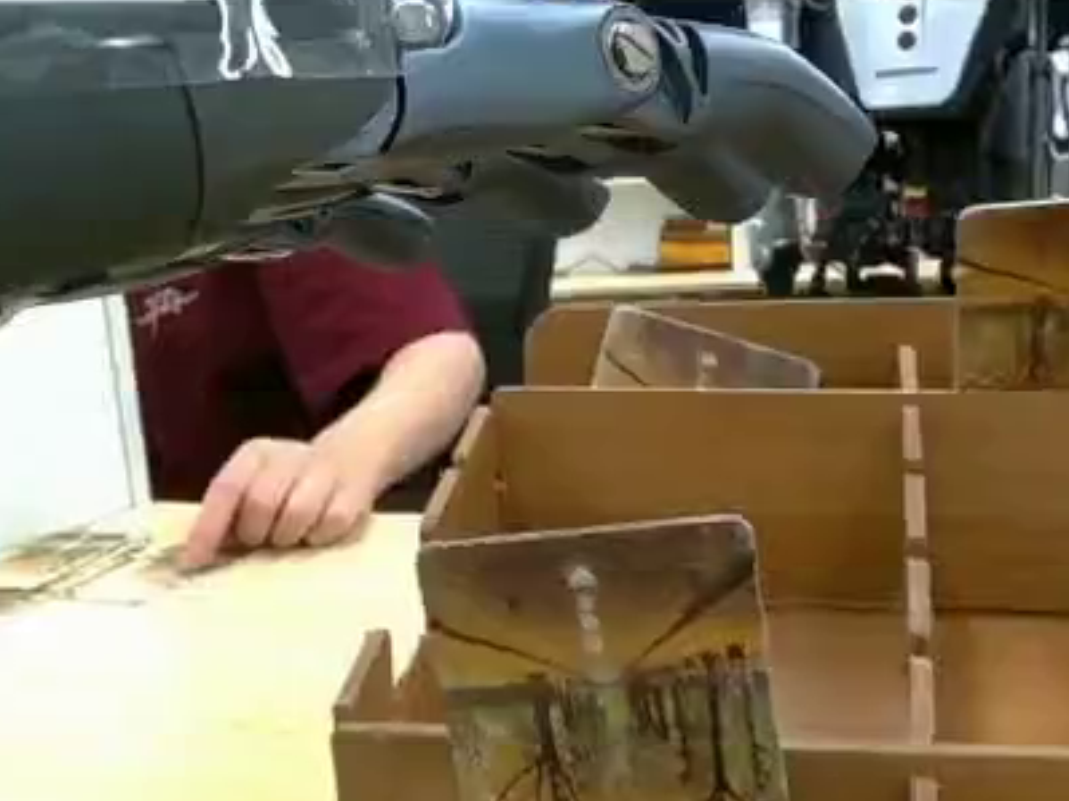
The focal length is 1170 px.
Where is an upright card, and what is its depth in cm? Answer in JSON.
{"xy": [609, 703], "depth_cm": 18.0}
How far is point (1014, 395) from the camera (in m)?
0.243
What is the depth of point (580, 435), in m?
0.272
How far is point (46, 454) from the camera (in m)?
0.639
